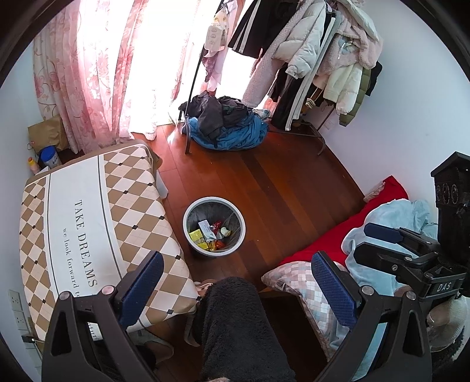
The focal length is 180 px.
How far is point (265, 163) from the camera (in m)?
1.378
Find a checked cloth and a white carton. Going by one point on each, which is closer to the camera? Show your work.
Checked cloth: pixel (88, 220), depth ≈ 38.1 cm
White carton: pixel (206, 228), depth ≈ 82.4 cm
Depths: 38.1 < 82.4
Answer: checked cloth
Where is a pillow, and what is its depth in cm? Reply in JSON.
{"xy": [303, 282], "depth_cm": 49.6}
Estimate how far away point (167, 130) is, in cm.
125.8
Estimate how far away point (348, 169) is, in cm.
166.0
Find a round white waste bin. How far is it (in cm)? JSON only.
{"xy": [214, 200], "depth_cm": 74.8}
